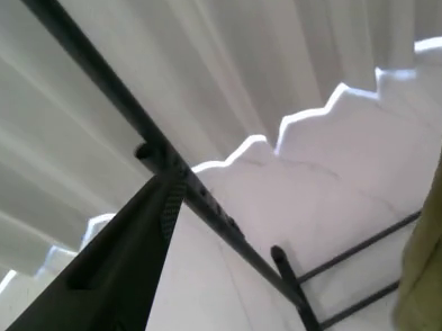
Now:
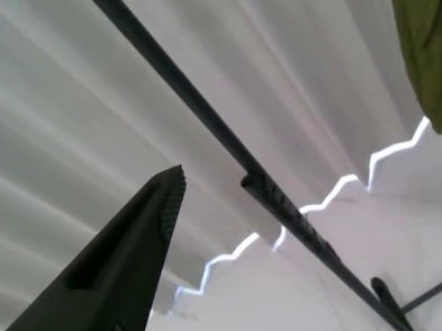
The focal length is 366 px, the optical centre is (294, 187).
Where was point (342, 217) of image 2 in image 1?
[246, 180]
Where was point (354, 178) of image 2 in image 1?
[263, 139]
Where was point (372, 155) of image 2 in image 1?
[284, 118]
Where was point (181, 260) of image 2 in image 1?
[57, 216]
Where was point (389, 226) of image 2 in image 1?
[294, 194]
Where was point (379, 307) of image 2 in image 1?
[276, 280]
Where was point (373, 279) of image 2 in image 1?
[273, 248]
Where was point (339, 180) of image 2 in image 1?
[246, 139]
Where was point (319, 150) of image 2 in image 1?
[229, 106]
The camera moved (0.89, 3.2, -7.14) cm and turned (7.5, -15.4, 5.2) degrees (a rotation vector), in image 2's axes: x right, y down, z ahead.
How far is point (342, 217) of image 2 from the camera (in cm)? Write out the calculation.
Same point in image 1: (246, 180)
Lens distortion: small
Without the rotation = (246, 180) rotated by (-7.5, 15.4, -5.2) degrees = (347, 228)
Parallax in y = 228 - 217 = 11 px
Pixels from centre = 228 - 187 = 41 px
Depth = (focal length * move down - pixels from centre * move ahead) / parallax = (366 * 3.2 - 41 * (-7.14)) / 11 = (1171.2 - (-292.74)) / 11 = 1463.94 / 11 = 133.1 cm
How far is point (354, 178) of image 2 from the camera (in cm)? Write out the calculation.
Same point in image 1: (263, 139)
Lens distortion: small
Without the rotation = (263, 139) rotated by (-7.5, 15.4, -5.2) degrees = (360, 186)
Parallax in y = 186 - 178 = 8 px, too small to triangulate
Estimated depth ≈ 141.5 cm
